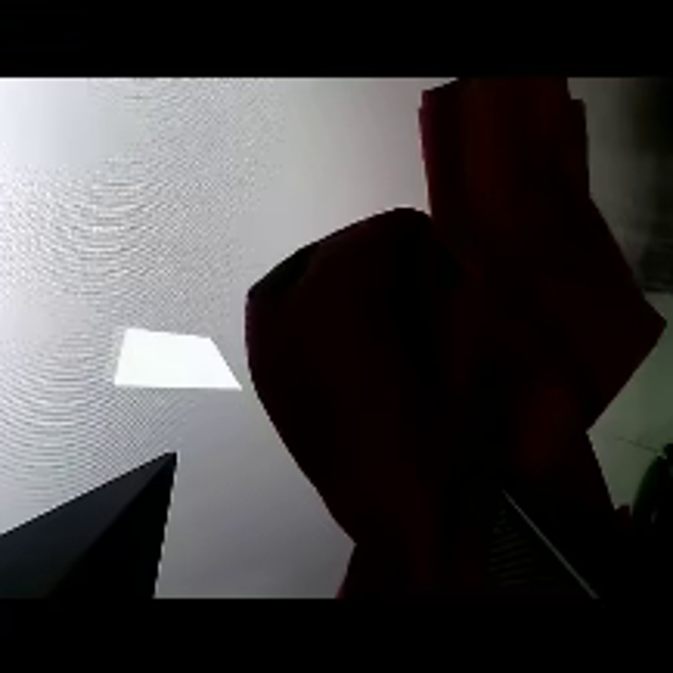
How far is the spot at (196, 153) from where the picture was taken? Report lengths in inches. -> ~10.2 in.
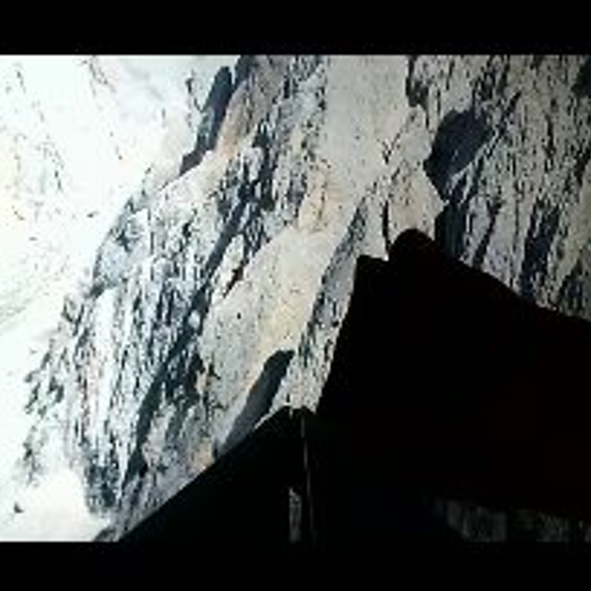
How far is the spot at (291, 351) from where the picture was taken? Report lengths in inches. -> ~21.9 in.
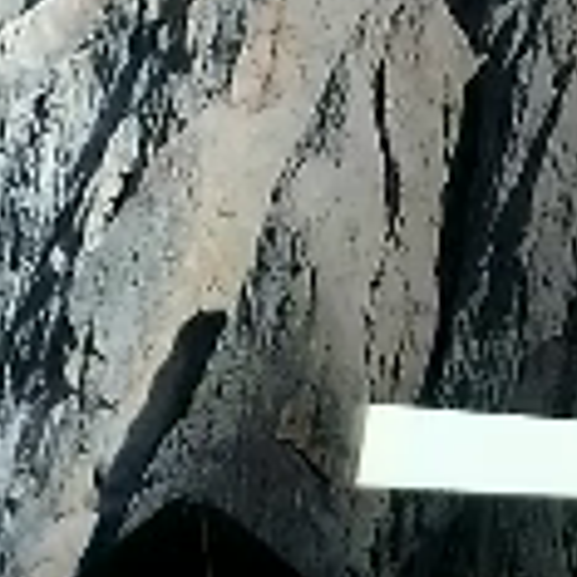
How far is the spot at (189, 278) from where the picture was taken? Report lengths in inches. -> ~21.6 in.
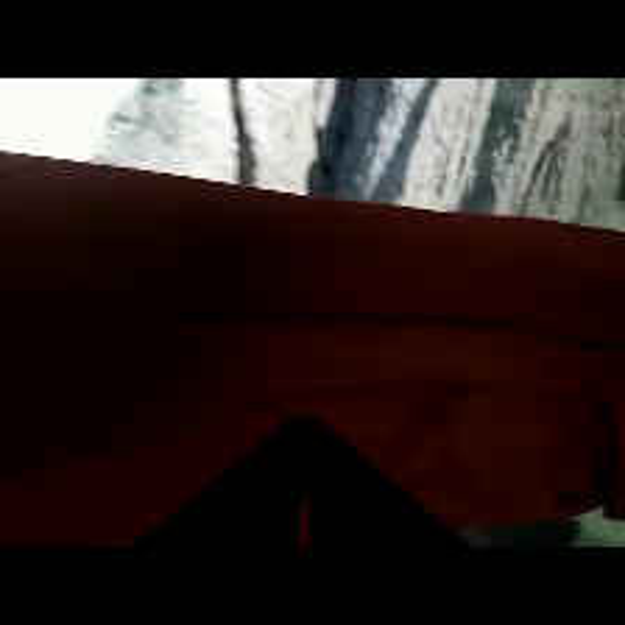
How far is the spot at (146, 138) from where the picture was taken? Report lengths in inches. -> ~10.3 in.
